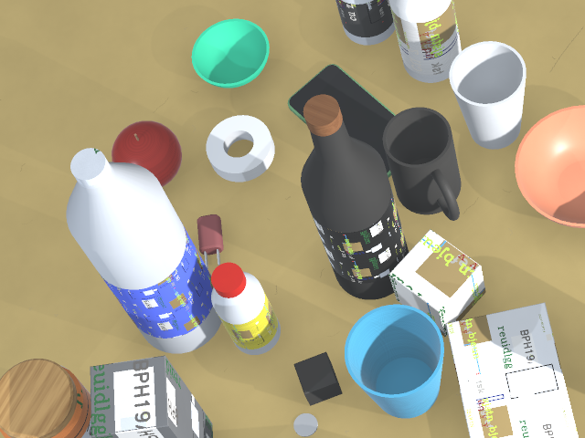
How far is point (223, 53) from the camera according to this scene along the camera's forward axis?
1682 millimetres

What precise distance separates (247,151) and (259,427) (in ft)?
0.994

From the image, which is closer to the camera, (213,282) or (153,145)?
(213,282)

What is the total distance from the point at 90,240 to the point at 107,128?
36.0 cm

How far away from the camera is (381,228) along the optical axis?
1.408 metres

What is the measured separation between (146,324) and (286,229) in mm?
188

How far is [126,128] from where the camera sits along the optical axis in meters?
1.596

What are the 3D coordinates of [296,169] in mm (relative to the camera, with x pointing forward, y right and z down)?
(1605, 4, -51)

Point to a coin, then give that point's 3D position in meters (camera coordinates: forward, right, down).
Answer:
(305, 424), at (1.476, 0.013, 0.195)

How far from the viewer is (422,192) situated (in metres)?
1.512

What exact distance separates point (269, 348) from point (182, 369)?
0.089 m

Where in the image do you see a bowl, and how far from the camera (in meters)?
(230, 53), 1.680 meters

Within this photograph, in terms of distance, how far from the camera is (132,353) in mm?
1545

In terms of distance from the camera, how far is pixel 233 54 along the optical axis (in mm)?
1679

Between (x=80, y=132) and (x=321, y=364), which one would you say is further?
(x=80, y=132)

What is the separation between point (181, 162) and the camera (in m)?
1.634

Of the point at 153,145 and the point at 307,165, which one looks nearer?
the point at 307,165

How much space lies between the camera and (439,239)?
147.0cm

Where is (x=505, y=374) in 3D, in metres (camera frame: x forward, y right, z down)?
(1.433, 0.195, 0.143)
